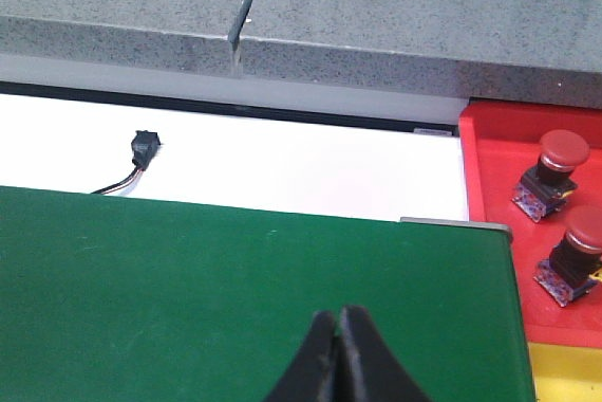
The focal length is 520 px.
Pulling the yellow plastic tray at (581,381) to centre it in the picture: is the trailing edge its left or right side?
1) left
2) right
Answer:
2
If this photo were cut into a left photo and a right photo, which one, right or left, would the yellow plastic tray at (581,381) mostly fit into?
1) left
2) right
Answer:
2
